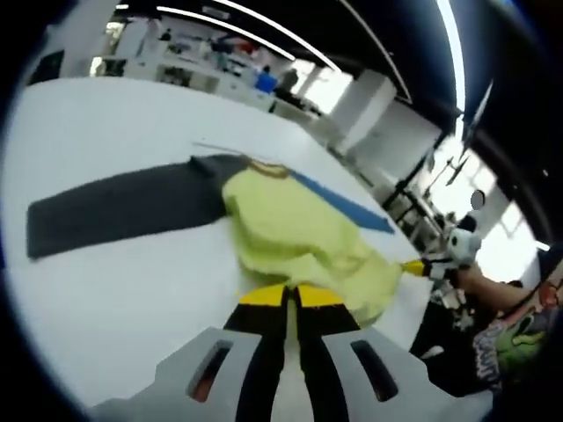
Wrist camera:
farther from viewpoint point [189, 223] vs the garment seen at [290, 233] ... The garment seen at [290, 233].
point [377, 101] distance from lens ... 3515mm.
point [219, 345] depth value ... 51mm.
point [413, 266] depth ... 310mm.
depth of point [292, 168] ... 523mm.
point [330, 130] camera distance ... 2521mm.
